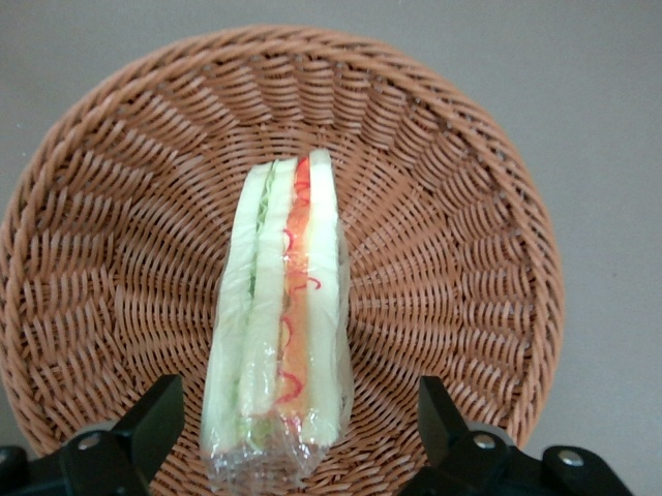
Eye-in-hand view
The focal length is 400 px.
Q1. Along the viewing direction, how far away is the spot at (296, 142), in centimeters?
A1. 23.8 cm

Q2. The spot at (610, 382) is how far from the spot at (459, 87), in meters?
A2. 0.226 m

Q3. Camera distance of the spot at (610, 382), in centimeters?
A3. 27.6 cm

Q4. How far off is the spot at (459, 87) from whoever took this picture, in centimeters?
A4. 25.3 cm

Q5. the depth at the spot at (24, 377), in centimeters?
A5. 20.8 cm

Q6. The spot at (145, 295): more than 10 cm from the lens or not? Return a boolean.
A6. True

